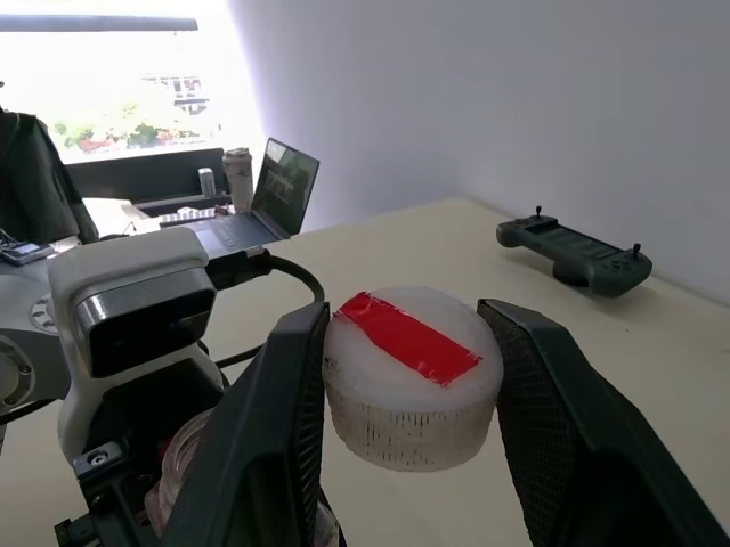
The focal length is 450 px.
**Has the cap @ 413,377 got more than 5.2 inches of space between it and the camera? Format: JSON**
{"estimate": false}

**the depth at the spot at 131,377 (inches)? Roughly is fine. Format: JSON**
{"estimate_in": 7}

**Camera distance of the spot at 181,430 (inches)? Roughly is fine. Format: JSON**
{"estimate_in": 6}

